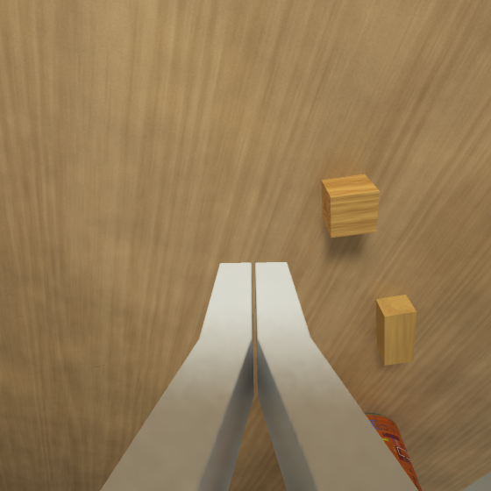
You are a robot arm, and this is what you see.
Question: In the gripper frame, how far must I translate up or down so I'm aligned with the surface at (489, 355)? [mm]
Answer: In the wrist camera image, the vertical offset of the surface at (489, 355) from the gripper's pointing line is 170 mm down.

Question: Would you say the surface at (201, 304) is less than 80 mm from the gripper's fingertips?
Answer: Nope

Question: Compare the block located at (395, 329) and the block located at (350, 205): which is nearer the fingertips?
Answer: From the fingertips, the nearer of the block located at (395, 329) and the block located at (350, 205) is the block located at (350, 205).

